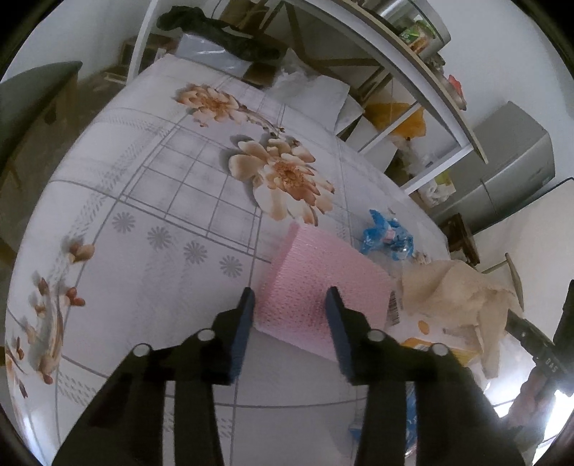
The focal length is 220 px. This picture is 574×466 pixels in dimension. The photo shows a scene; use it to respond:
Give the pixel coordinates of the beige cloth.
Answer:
(455, 290)

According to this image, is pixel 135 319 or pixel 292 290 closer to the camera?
pixel 135 319

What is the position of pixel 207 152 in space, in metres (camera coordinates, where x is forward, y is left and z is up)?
(0.169, 0.068, 0.076)

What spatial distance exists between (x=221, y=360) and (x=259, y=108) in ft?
0.938

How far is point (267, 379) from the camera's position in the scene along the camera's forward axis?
0.115 meters

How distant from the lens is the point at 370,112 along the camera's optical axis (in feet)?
4.223

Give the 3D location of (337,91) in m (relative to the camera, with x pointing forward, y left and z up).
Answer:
(0.882, -0.250, 0.745)

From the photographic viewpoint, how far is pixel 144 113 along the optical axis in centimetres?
14.7

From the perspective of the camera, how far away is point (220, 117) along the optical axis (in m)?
0.199

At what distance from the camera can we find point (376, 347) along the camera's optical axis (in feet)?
0.235

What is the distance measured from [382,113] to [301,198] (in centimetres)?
147.6

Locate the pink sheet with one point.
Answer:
[323, 287]

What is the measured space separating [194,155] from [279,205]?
0.084 metres

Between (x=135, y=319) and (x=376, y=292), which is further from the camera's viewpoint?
(x=376, y=292)

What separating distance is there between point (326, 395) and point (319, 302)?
7.2 cm

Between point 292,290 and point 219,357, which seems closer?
point 219,357

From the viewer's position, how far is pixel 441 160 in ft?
1.901

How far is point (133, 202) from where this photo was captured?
0.115 meters

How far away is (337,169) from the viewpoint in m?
0.281
